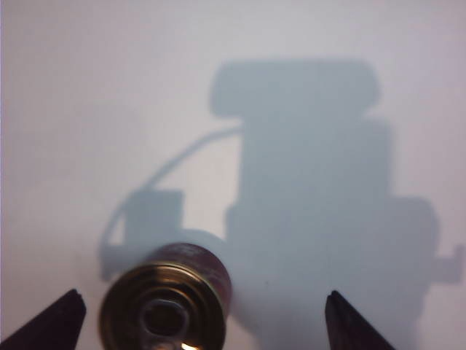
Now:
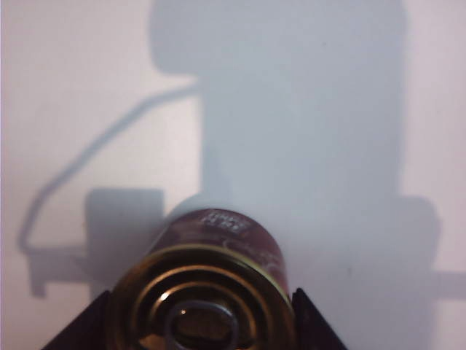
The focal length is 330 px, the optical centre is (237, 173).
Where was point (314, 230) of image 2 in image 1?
[244, 254]
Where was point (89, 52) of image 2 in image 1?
[95, 141]
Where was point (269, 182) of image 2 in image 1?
[212, 221]
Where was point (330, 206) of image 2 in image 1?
[253, 237]
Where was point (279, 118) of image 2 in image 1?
[216, 178]
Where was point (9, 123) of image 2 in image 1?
[40, 187]
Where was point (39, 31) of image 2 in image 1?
[63, 129]
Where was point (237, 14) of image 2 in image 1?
[186, 116]
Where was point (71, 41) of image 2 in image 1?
[83, 135]
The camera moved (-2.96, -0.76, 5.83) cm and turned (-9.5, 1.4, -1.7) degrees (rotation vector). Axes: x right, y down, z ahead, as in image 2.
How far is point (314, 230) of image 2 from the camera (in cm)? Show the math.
In image 1: (244, 254)
Lens distortion: small
With the camera's turn undone = (244, 254) rotated by (9.5, -1.4, 1.7) degrees = (234, 198)
Shift in x = 234 - 314 = -80 px
Pixels from centre = 234 - 237 = -3 px
Depth = (focal length · move right - pixels from centre · move ahead) / shift = (330 · (-2.96) - (-3) · 5.83) / (-80) = (-976.8 - (-17.49)) / (-80) = -959.31 / (-80) = 12.0 cm
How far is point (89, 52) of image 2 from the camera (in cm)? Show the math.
In image 1: (95, 141)
Lens distortion: small
With the camera's turn undone = (95, 141) rotated by (9.5, -1.4, 1.7) degrees = (82, 79)
Shift in y = 79 - 52 = 27 px
Pixels from centre = 79 - 173 = -94 px
Depth = (focal length · move down - pixels from centre · move ahead) / shift = (330 · (-0.76) - (-94) · 5.83) / 27 = (-250.8 - (-548.02)) / 27 = 297.22 / 27 = 11.0 cm
